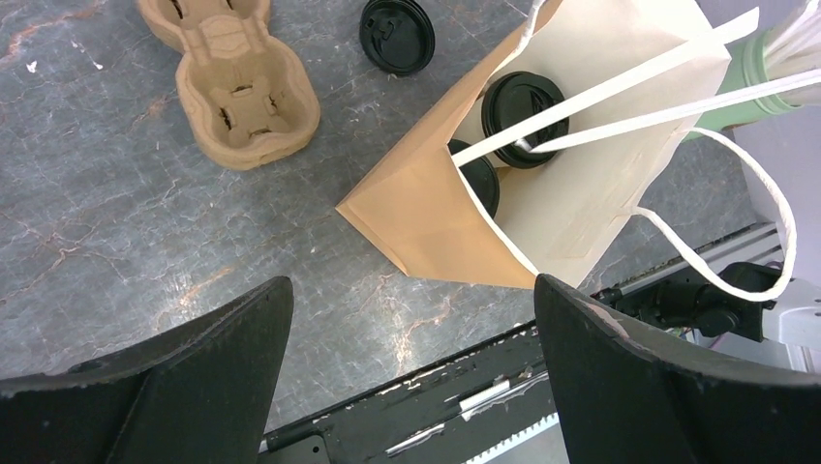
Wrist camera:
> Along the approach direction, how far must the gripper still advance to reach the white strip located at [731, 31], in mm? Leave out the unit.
198
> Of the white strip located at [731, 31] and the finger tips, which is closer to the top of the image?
The white strip located at [731, 31].
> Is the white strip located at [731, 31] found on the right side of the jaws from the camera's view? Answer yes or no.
Yes.
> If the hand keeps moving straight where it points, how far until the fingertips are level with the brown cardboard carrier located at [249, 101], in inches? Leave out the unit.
10.5
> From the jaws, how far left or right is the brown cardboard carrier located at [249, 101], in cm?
left by 15.5
